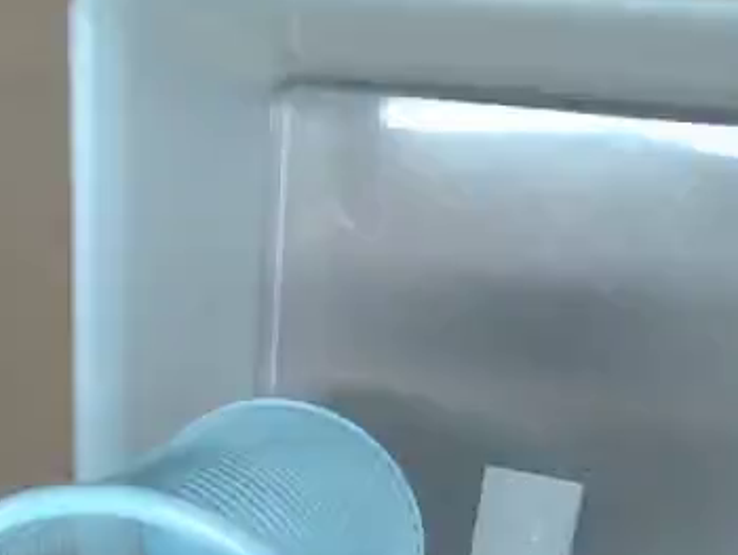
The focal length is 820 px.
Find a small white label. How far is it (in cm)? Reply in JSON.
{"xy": [528, 511], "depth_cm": 29.9}
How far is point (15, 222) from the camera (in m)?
0.312
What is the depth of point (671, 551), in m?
0.293
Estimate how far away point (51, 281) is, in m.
0.315
